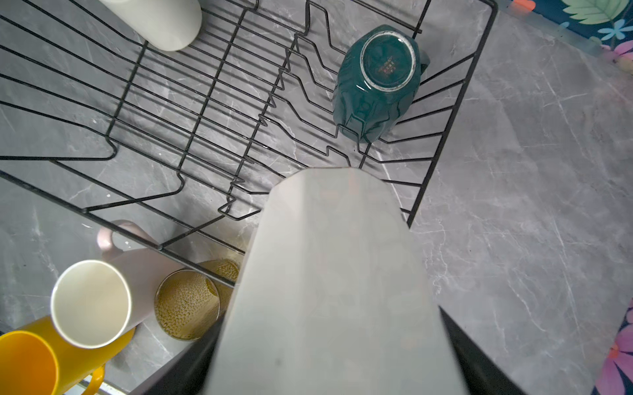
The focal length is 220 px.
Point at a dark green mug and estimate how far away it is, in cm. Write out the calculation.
Position in the image: (383, 66)
Opposite edges: (340, 67), (411, 102)
Apparent span = √((411 − 340)² + (102 − 67)²) = 79 px
Real span ≈ 6.9 cm
Depth = focal length × real span ÷ apparent span = 220 × 6.9 ÷ 79 = 19.2 cm
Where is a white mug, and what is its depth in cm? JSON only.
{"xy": [102, 298], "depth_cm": 25.0}
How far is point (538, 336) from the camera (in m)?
0.31
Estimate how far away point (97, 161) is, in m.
0.33
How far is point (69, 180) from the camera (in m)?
0.33
